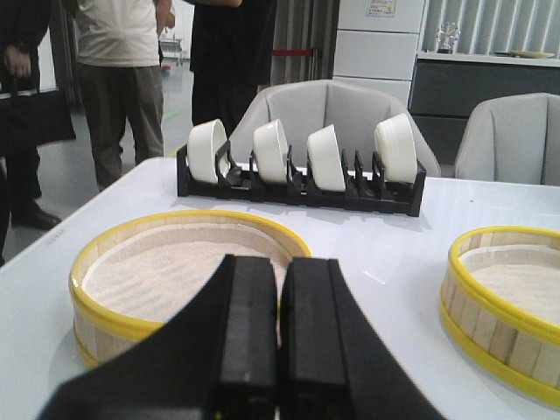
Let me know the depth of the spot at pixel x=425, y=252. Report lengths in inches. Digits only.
23.0
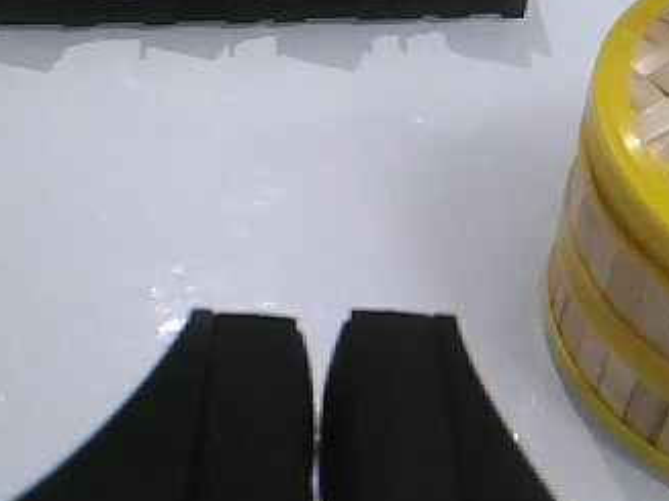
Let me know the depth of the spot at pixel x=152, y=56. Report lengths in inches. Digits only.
27.1
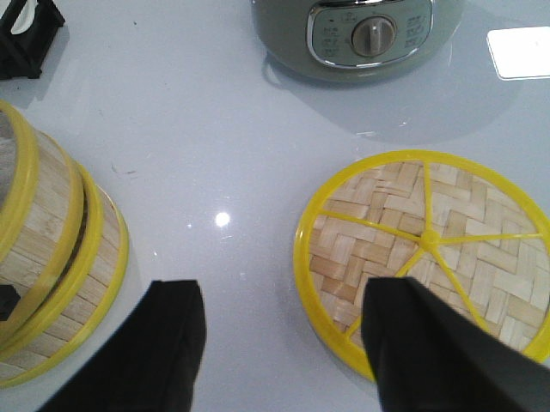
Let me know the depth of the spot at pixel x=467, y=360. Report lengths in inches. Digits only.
2.7
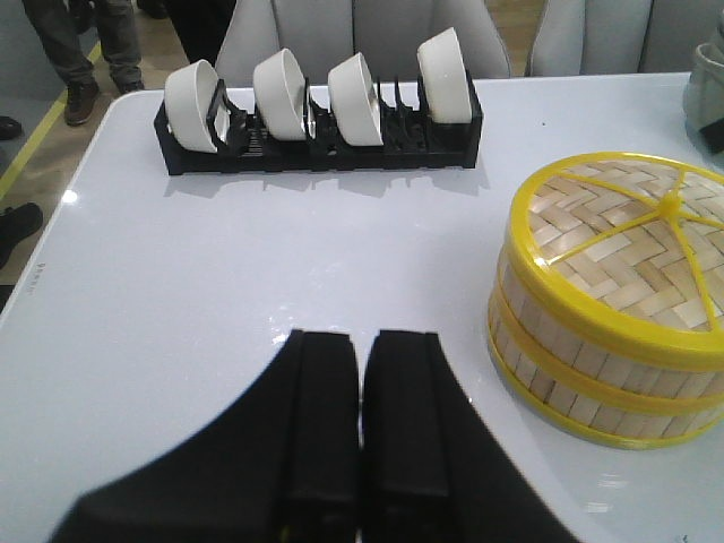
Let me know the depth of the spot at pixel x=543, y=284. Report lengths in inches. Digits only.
15.8
